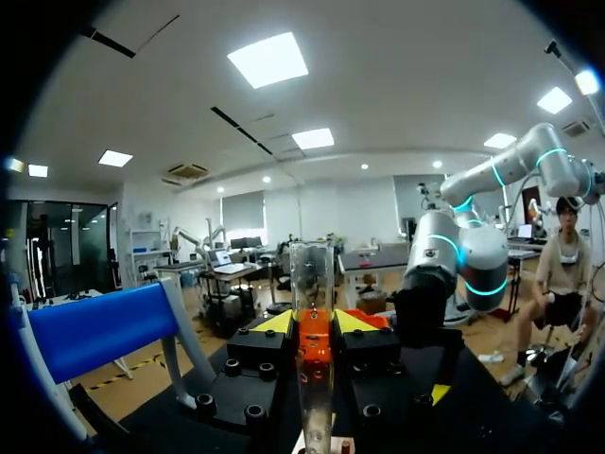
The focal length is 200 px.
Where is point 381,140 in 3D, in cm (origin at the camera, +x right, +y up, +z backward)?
(121.3, 171.3, -312.5)

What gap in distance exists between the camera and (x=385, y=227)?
199.31 inches

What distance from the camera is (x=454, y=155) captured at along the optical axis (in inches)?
128.96

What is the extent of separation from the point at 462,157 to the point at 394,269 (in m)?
3.692

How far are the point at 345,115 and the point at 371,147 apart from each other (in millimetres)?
1279

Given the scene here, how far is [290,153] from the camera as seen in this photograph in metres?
3.554

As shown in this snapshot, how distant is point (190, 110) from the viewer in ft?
5.472

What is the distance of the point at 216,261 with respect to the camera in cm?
209.1

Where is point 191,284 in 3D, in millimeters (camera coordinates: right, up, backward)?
(-3045, -1181, -4285)

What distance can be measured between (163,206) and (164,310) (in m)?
5.200

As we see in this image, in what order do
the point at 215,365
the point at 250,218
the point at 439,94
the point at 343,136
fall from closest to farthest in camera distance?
the point at 215,365, the point at 439,94, the point at 343,136, the point at 250,218

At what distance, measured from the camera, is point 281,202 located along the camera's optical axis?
17.986 feet

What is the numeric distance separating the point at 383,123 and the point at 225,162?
2.921 m

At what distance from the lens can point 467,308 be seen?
1710 millimetres

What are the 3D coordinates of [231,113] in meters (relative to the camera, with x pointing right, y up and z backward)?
(-0.999, 1.517, -1.967)

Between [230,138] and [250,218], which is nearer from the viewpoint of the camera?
[230,138]

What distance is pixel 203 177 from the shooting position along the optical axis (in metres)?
4.042

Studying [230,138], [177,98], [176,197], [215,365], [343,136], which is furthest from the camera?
[176,197]

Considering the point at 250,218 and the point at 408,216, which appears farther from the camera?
the point at 250,218

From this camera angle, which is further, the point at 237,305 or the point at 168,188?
the point at 168,188

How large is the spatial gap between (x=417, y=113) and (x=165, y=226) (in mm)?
5540

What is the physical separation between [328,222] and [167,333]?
16.910 ft

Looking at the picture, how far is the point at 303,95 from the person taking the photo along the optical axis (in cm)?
185.6
